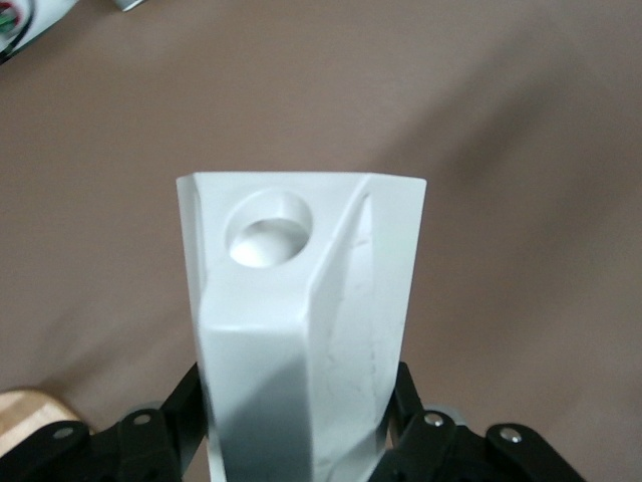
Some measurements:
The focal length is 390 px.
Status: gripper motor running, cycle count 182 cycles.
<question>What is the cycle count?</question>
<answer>The cycle count is 182 cycles.</answer>
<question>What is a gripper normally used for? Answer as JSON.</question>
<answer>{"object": "gripper", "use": "grasping and holding objects"}</answer>
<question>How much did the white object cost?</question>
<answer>I can't tell its price from the photo.</answer>
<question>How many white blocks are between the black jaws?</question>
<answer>One white block</answer>
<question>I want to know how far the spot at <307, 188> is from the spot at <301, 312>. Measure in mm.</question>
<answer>37 mm</answer>
